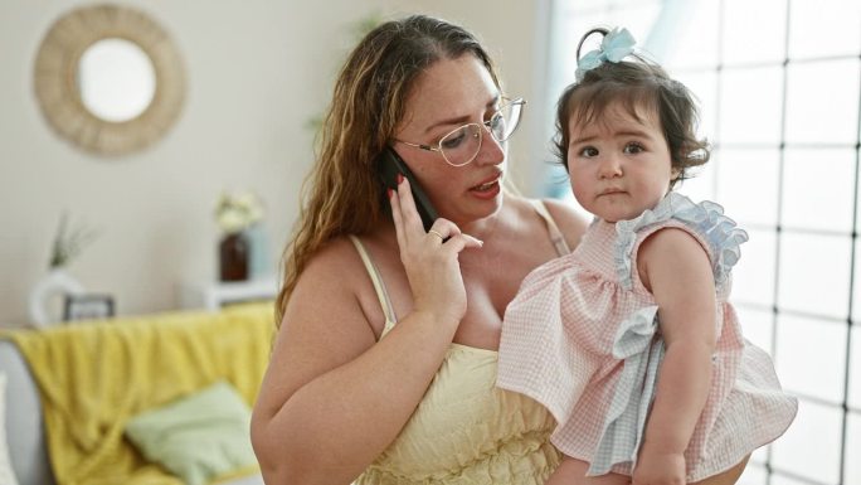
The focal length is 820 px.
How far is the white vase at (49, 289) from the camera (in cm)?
363.9
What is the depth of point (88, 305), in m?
3.62
